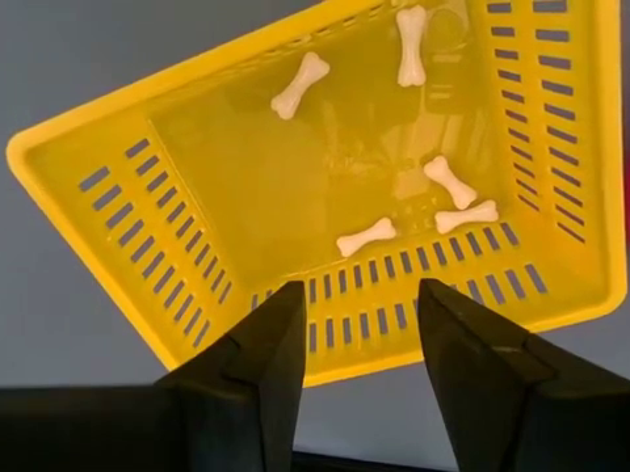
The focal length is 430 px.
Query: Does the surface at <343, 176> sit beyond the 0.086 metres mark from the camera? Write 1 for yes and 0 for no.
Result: 1
